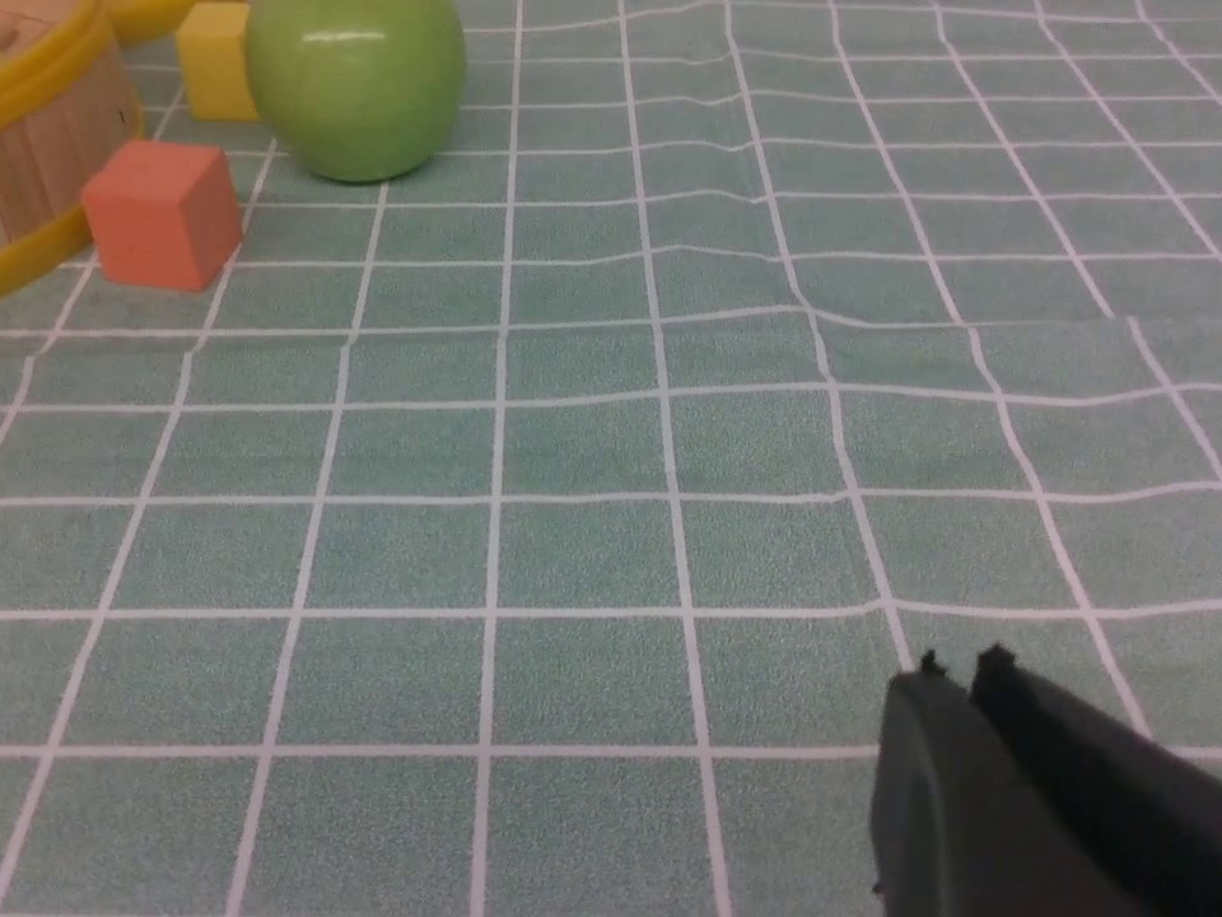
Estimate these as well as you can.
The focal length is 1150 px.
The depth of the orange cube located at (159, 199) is 38.1 cm.
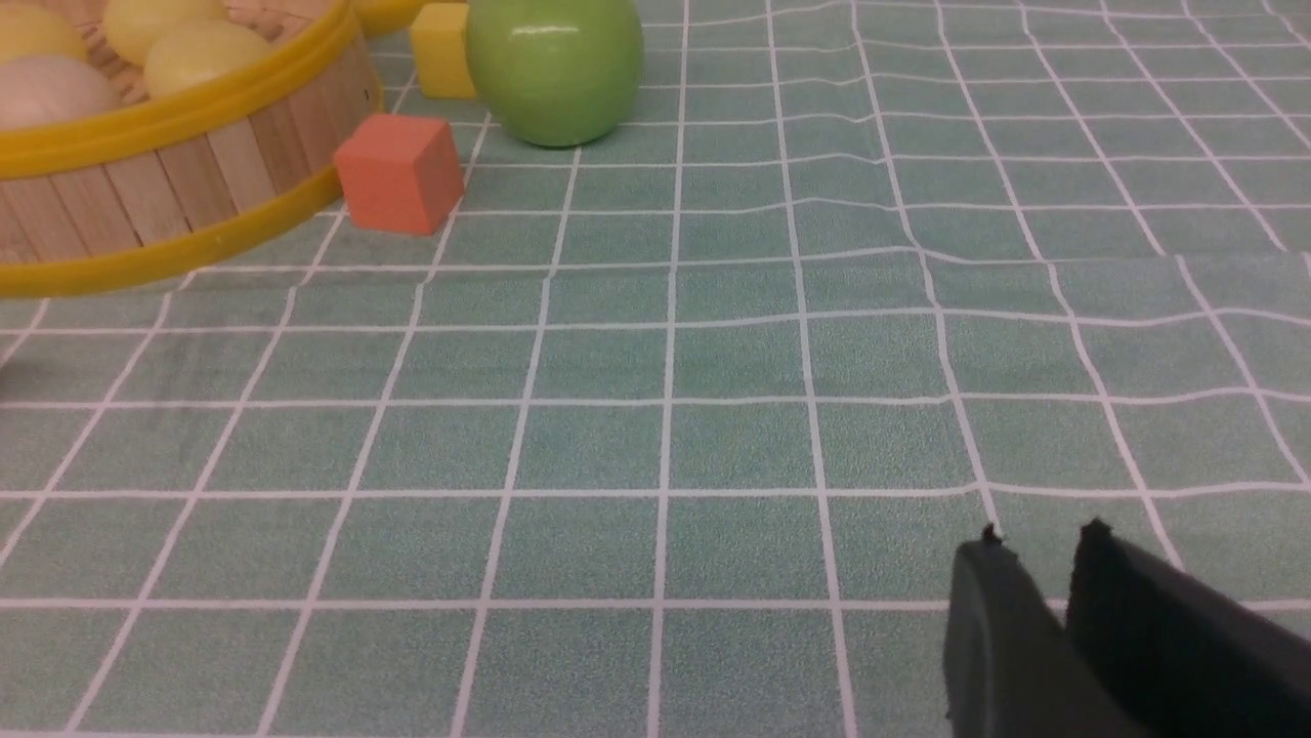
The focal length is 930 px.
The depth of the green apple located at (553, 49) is 41.3 cm.
